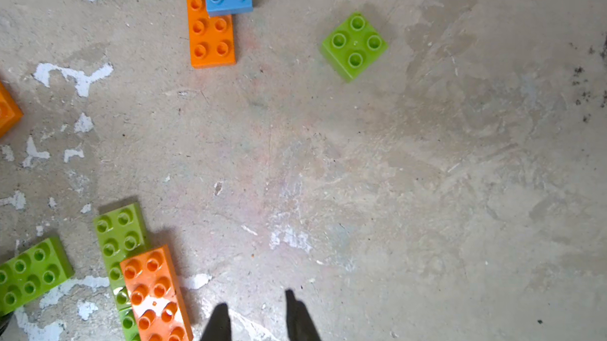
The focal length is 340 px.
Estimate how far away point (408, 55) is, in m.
0.24
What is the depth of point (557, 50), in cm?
23.5
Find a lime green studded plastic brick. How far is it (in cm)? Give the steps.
Pixel: (39, 269)
Edge pixels: (12, 258), (35, 298)
Apparent size = sqrt((35 - 12)^2 + (298 - 258)^2) = 46 px
True size: about 3.1 cm
Depth = focal length * true size / apparent size = 340 * 3.1 / 46 = 22.9 cm
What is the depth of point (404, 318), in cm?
23.5
